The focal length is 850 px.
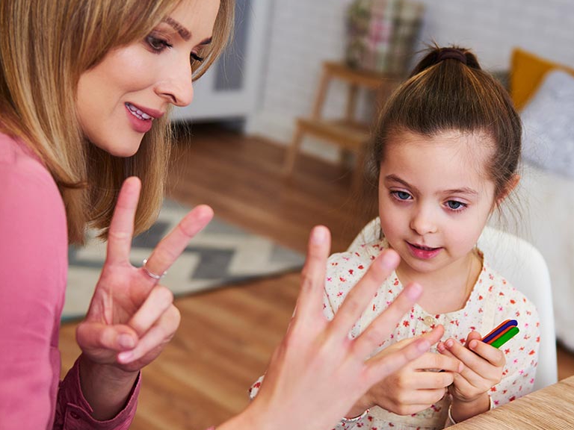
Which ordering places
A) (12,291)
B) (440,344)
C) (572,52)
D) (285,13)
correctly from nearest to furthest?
(12,291) → (440,344) → (572,52) → (285,13)

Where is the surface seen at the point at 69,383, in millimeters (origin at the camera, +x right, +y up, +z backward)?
(-267, -208, -1073)

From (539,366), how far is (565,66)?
2.79m

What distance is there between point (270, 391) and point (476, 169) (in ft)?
1.92

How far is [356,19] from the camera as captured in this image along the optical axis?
4.46 metres

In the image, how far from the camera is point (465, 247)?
3.97ft

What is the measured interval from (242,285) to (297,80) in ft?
7.58

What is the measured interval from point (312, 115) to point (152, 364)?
2.87 meters

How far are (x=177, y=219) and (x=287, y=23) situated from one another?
200 cm

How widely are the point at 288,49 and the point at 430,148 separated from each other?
4081mm

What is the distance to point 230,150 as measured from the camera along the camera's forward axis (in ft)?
16.2

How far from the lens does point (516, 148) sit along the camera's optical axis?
1.28 metres

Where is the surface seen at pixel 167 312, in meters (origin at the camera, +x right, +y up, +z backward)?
(-0.12, -0.10, -0.85)

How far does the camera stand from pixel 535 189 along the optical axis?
2.93m

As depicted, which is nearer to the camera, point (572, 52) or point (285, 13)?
point (572, 52)

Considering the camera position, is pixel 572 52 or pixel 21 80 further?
pixel 572 52

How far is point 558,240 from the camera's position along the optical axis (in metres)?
2.84

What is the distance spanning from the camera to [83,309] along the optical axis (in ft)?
8.90

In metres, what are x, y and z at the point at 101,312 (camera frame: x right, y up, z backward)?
(-0.18, -0.10, -0.87)

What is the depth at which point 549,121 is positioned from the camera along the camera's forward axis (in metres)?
3.18

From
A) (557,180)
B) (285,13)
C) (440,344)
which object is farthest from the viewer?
(285,13)

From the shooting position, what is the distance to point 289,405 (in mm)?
747

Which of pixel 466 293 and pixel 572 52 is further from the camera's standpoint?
pixel 572 52
